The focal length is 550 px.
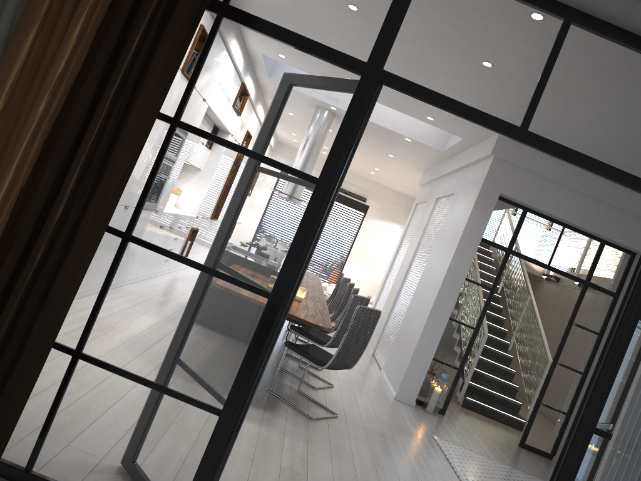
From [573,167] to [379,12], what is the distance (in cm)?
498

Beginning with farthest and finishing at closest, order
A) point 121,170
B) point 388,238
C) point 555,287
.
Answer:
point 388,238 > point 555,287 > point 121,170

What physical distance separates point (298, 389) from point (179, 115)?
3.51 metres

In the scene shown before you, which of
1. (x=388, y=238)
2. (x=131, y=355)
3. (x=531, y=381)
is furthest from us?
(x=388, y=238)

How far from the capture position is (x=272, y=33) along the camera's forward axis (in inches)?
90.7

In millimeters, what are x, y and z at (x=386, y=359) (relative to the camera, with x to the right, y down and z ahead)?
(929, 1872, 7803)

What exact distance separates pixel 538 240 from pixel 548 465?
8.50ft

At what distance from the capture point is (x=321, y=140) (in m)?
2.31

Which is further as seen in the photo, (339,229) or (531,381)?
(339,229)

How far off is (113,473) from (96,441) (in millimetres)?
152

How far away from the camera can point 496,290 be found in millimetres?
10628

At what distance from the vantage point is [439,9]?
2.33 meters

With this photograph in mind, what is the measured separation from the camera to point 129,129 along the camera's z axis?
1.92m

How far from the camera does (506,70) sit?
2.33 m

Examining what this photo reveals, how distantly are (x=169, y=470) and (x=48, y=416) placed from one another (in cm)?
54

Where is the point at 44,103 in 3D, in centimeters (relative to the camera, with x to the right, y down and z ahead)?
(-97, -43, 195)

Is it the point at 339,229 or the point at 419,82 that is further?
the point at 339,229

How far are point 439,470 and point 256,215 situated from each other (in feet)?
10.9

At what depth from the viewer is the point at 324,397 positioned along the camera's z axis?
5.34 m

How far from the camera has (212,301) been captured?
2295 millimetres

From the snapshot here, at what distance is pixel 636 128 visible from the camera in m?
2.34

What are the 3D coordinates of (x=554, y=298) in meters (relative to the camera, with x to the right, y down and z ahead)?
(4.82, 1.49, 11.44)

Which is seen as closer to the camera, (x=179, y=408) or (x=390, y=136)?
(x=179, y=408)
